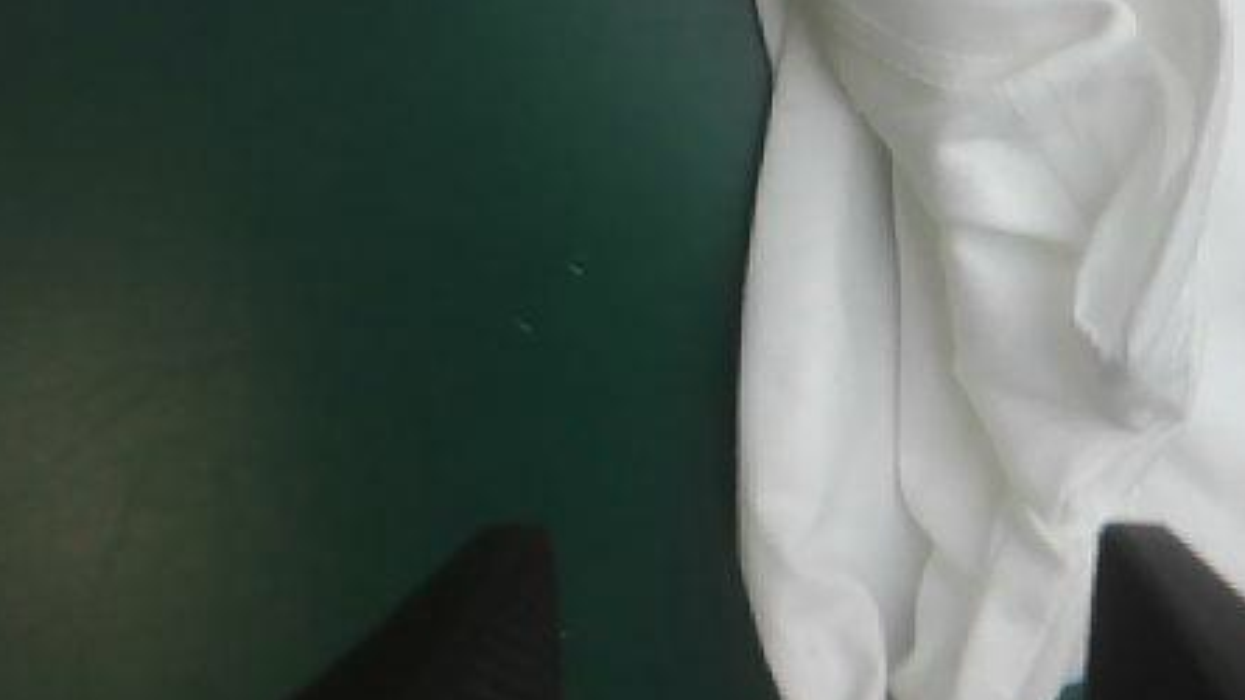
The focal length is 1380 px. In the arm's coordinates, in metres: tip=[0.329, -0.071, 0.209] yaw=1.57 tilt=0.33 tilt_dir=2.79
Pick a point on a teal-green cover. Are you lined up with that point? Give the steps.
Teal-green cover: at (222, 77)
Where the gripper would land: (753, 410)
Offset right in the image ≈ -0.086 m
Offset up in the image ≈ 0.058 m
Image right, in the arm's axes = (cos(yaw), sin(yaw)) = (cos(1.57), sin(1.57)) = (0.001, 1.000)
Image up, in the arm's axes = (-sin(yaw), cos(yaw)) = (-1.000, 0.001)
Move = offset right × image right + offset up × image up = -0.086 × (0.001, 1.000) + 0.058 × (-1.000, 0.001) = (-0.058, -0.086) m
New position = tip + move = (0.329, -0.071) + (-0.058, -0.086) = (0.271, -0.157) m
Length of the move = √((-0.058)² + (-0.086)²) = 0.104 m
Lined up (within 0.02 m)? 0.104 ≥ 0.02, so no
